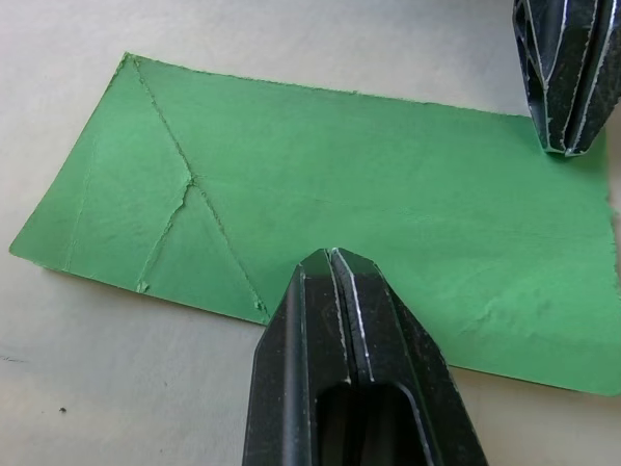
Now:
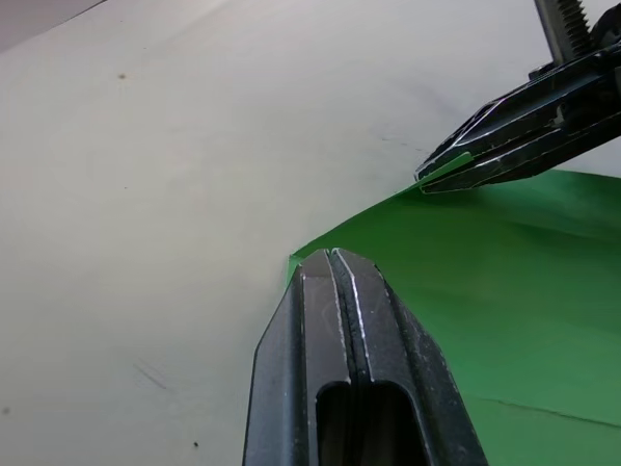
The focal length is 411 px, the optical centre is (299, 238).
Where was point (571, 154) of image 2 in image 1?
out of view
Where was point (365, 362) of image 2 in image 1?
on the gripper
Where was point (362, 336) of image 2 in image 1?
on the gripper
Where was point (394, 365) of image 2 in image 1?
on the gripper
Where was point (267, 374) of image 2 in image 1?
on the gripper
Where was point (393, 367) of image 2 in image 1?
on the gripper
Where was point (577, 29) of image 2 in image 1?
out of view
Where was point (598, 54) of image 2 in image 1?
out of view
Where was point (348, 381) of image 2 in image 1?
on the gripper
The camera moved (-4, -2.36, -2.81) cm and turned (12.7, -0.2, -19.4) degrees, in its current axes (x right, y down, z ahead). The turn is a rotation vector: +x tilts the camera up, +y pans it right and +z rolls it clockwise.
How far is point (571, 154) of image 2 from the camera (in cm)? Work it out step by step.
Match in image 1: out of view, so can't triangulate
Depth ≈ 15.0 cm
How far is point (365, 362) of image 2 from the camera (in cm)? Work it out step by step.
Match in image 1: it moves with the camera, so can't triangulate
Depth ≈ 6.1 cm
